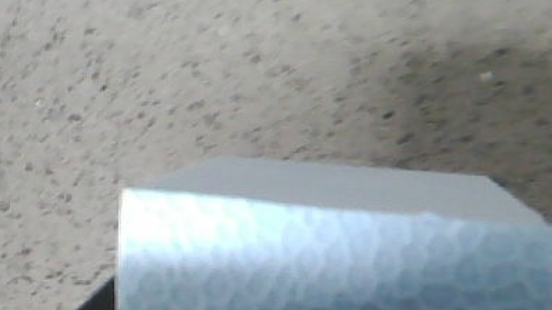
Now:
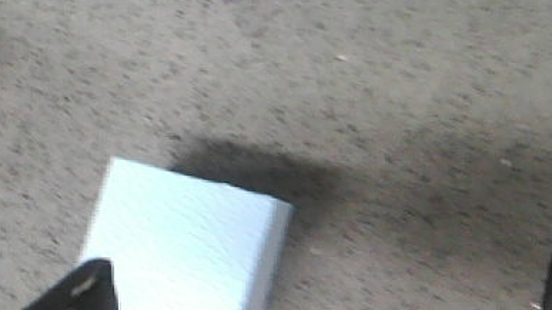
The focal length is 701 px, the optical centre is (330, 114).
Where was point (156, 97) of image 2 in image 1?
[42, 75]
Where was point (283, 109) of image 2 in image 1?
[196, 60]
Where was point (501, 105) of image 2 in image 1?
[464, 3]
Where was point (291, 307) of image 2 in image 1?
hidden
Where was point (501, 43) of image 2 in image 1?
out of view
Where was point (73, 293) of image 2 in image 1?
on the gripper
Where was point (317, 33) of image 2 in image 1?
out of view
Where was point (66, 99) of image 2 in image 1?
out of view
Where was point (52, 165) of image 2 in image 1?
out of view
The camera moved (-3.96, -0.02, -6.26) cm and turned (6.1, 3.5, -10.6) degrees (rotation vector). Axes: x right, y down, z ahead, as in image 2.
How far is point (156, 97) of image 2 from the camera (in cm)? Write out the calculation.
Same point in image 1: (42, 75)
Lens distortion: small
Without the rotation = (42, 75) rotated by (-6.1, -3.5, 10.6) degrees = (-2, 92)
Parallax in x = -2 − 156 = -158 px
Pixels from centre = -2 − 330 = -332 px
Depth = (focal length × move right − pixels from centre × move ahead) ÷ parallax = (701 × (-3.96) − (-332) × (-6.26)) ÷ (-158) = (-2775.96 − 2078.32) ÷ (-158) = -4854.28 ÷ (-158) = 30.7 cm
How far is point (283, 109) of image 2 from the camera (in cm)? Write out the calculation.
Same point in image 1: (196, 60)
Lens distortion: small
Without the rotation = (196, 60) rotated by (-6.1, -3.5, 10.6) degrees = (157, 106)
Parallax in x = 157 − 283 = -126 px
Pixels from centre = 157 − 330 = -173 px
Depth = (focal length × move right − pixels from centre × move ahead) ÷ parallax = (701 × (-3.96) − (-173) × (-6.26)) ÷ (-126) = (-2775.96 − 1082.98) ÷ (-126) = -3858.94 ÷ (-126) = 30.6 cm
